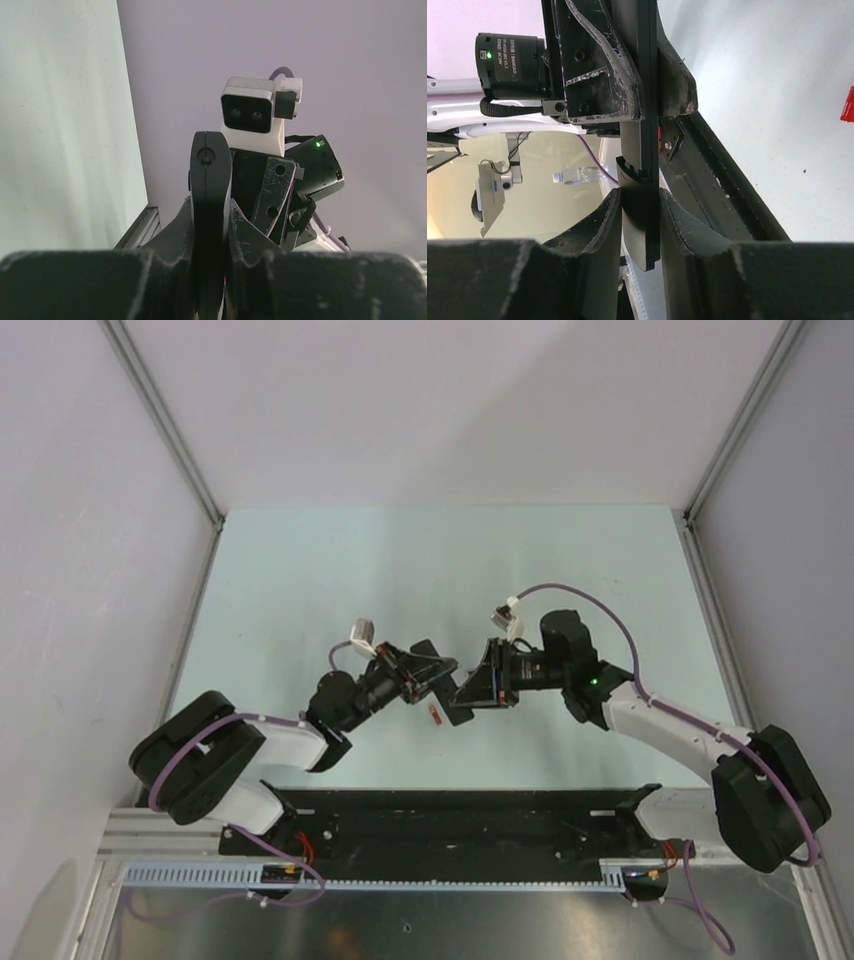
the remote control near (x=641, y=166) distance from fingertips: 3.3 centimetres
